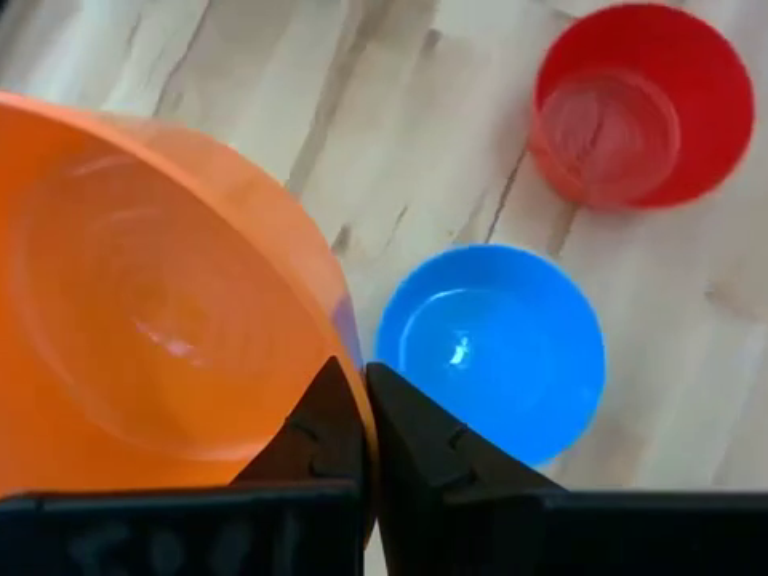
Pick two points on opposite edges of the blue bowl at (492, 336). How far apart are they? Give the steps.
True size ≈ 11.5 cm
Edges: (413, 273), (595, 408)
Apparent size = sqrt((595 - 413)^2 + (408 - 273)^2) = 227 px
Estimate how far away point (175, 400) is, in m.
0.143
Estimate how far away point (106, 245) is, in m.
0.130
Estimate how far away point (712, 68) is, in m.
0.290
